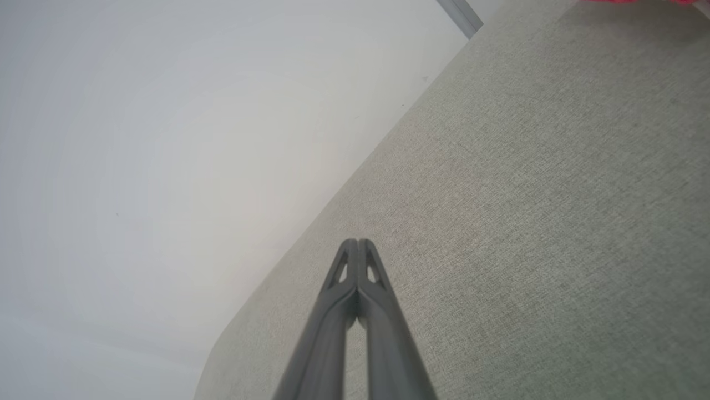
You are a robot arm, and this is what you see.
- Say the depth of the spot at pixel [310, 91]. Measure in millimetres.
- Roughly 524 millimetres.
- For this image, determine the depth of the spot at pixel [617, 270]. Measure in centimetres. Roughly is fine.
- Roughly 12 centimetres.
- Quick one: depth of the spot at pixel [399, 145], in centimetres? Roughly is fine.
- Roughly 35 centimetres.
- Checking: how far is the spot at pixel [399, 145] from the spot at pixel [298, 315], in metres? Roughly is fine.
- Roughly 0.25 metres.
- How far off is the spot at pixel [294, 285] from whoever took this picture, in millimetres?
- Roughly 400 millimetres.
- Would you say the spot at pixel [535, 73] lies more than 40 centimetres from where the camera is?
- Nope.
